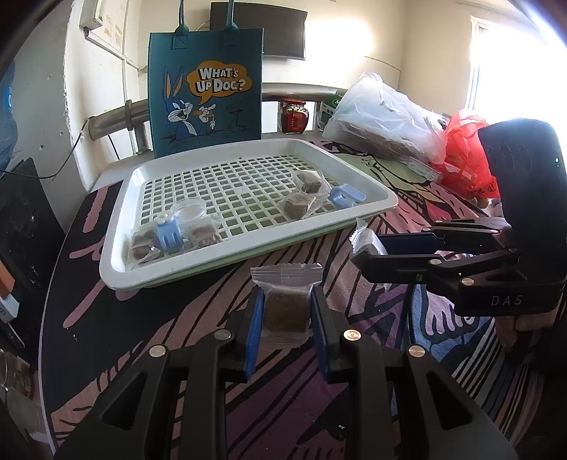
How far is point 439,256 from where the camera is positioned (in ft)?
0.349

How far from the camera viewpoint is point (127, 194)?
212 millimetres

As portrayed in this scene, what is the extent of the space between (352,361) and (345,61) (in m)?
2.236

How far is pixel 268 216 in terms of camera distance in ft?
0.744

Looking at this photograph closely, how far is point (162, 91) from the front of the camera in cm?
31.6

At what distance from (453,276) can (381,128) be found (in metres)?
0.483

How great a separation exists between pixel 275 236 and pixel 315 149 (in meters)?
0.242

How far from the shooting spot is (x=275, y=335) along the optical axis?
0.113m

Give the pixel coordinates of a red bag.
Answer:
(468, 152)

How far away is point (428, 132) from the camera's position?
0.372 m

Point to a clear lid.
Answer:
(190, 212)

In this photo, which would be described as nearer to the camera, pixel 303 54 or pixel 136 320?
pixel 136 320

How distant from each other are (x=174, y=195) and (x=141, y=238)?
0.356ft

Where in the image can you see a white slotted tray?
(383,198)

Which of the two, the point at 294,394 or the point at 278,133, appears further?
the point at 278,133

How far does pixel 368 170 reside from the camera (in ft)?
1.256

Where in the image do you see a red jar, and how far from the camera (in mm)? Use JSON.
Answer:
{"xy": [294, 115], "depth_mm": 527}

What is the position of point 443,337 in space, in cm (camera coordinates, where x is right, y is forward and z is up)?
(13.4, 13.4, -8.5)

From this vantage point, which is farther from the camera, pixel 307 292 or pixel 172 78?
pixel 172 78

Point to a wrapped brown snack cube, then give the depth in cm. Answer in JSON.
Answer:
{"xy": [286, 308], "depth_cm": 11.0}

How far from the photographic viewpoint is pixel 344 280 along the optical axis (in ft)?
0.601

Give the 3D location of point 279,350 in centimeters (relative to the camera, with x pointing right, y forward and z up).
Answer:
(-0.4, 13.3, -7.7)
